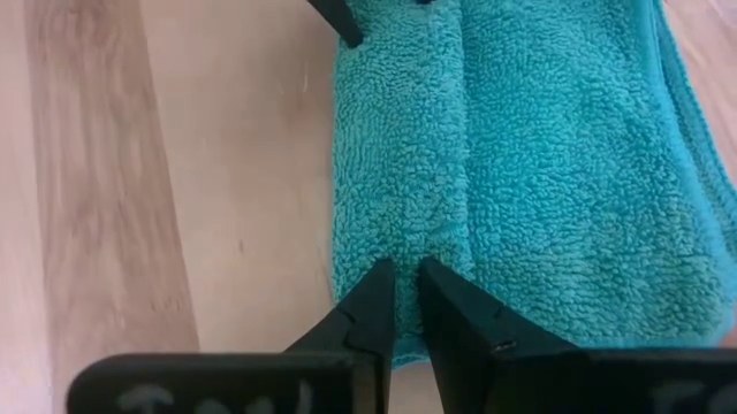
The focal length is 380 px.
Where does the teal towel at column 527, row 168 sit laterally compared with the fingertips? In cm, please.

4.3 centimeters right

tell me up or down in the wrist image to point at the teal towel

up

How much does the wrist need to advance for the fingertips to be even with the teal towel? In cm, please.

2.6 centimeters

